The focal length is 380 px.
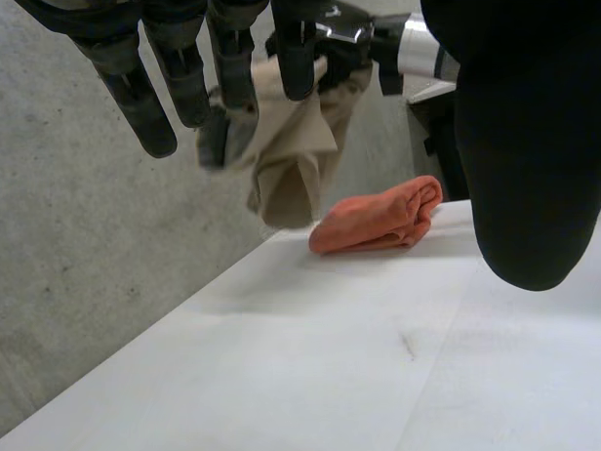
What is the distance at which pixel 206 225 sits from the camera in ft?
2.751

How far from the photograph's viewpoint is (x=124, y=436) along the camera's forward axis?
0.430m

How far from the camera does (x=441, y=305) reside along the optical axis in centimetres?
44.8

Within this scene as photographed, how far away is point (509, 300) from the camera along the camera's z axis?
0.410m

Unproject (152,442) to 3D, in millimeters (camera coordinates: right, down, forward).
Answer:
(-157, 231, 403)

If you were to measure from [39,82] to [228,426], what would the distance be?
601 millimetres

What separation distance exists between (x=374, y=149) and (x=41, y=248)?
1.124 metres

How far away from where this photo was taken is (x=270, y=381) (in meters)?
0.428

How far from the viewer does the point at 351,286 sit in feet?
1.860

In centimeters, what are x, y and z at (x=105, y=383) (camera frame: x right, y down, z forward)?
(-29.1, 23.6, 57.0)

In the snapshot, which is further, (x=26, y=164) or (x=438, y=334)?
(x=26, y=164)

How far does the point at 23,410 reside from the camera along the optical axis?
22.24 inches

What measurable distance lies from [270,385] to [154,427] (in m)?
0.140

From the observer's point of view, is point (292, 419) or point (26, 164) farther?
point (26, 164)

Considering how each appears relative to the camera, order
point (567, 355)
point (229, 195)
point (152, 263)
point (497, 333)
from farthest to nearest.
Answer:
point (229, 195) > point (152, 263) > point (497, 333) > point (567, 355)

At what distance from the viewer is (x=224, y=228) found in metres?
0.875

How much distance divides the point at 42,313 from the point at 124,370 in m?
0.155

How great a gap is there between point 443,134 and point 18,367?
184.1cm

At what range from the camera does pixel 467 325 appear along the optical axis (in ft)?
1.303

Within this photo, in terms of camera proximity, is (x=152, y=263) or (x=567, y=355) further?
(x=152, y=263)

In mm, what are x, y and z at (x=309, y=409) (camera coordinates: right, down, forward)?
(9, 178, 366)

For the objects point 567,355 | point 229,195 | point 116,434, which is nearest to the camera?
point 567,355

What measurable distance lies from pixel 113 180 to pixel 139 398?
388 mm
